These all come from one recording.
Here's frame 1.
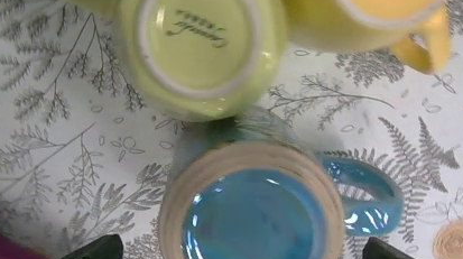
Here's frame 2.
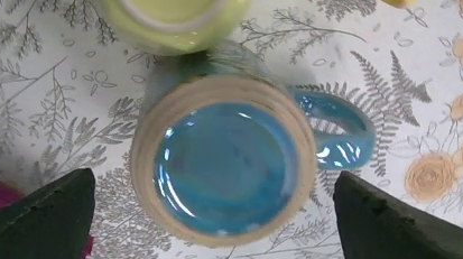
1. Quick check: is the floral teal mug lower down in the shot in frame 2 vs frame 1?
no
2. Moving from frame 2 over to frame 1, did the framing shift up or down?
up
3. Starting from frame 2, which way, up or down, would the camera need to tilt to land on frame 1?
up
